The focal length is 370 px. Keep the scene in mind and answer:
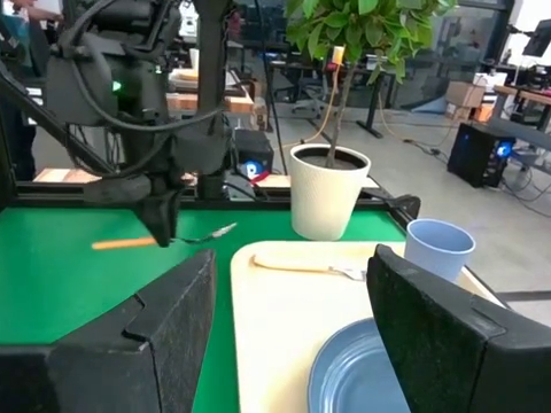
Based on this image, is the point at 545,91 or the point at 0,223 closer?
the point at 0,223

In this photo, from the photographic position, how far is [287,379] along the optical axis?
37.3 cm

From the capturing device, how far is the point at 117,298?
462mm

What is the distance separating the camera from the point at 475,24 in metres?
4.57

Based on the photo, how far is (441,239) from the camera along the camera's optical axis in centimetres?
48.9

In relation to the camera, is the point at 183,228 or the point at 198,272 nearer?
the point at 198,272

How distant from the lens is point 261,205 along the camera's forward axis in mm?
691

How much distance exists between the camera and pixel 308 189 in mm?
567

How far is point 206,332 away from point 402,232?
630 mm

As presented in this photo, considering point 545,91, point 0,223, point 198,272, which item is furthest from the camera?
point 545,91

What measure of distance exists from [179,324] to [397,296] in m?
0.05

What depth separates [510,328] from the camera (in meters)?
0.06

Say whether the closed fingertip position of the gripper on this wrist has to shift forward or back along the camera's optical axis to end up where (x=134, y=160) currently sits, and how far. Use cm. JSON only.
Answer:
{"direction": "forward", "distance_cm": 27.4}

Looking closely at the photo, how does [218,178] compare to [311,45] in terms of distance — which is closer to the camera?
[311,45]

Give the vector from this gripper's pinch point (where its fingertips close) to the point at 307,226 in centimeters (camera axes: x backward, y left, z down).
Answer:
(-49.8, -4.2, 1.5)

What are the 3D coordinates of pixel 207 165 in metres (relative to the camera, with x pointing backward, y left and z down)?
(-0.430, 0.080, -0.048)

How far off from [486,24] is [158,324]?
569.7 cm

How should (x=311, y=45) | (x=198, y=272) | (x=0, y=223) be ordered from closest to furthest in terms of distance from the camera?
1. (x=198, y=272)
2. (x=311, y=45)
3. (x=0, y=223)

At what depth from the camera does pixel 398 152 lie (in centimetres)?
373.0

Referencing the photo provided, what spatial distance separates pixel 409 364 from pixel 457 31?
17.992ft

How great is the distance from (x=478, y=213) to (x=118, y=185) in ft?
9.48

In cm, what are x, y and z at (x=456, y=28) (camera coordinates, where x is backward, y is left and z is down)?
(-455.6, -222.9, -220.6)

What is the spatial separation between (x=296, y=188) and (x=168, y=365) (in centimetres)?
52.7

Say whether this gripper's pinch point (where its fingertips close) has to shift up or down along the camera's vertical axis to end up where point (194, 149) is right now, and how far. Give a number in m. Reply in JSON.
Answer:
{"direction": "up", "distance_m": 0.081}

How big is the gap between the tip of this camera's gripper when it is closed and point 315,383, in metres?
0.28

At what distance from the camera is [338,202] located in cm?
57.0

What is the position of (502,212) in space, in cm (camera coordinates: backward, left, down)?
(-280.8, -171.3, 4.8)
